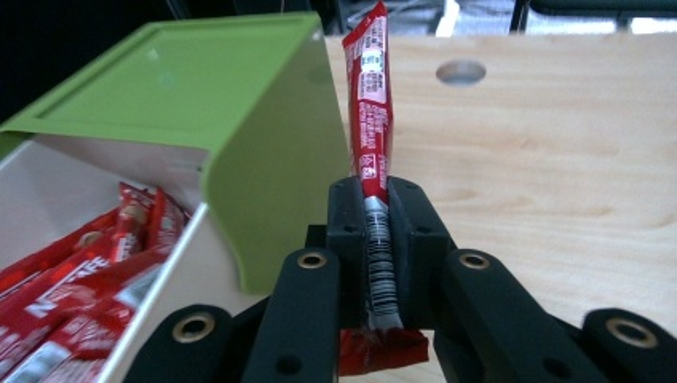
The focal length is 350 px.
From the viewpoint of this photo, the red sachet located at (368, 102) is 5in away.
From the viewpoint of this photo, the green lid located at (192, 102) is 7in away.
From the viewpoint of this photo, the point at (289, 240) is 8in away.
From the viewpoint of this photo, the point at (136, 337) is 4in away.
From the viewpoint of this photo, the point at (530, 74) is 13in away.
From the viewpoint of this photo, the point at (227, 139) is 5in away.
